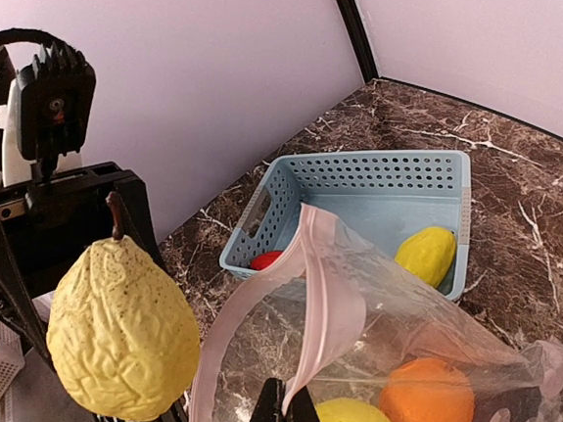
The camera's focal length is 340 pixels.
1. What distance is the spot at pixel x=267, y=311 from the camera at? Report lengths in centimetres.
That's 39.0 cm.
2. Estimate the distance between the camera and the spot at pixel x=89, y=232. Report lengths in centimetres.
Depth: 18.5 cm.
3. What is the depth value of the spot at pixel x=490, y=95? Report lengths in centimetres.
It's about 53.0 cm away.
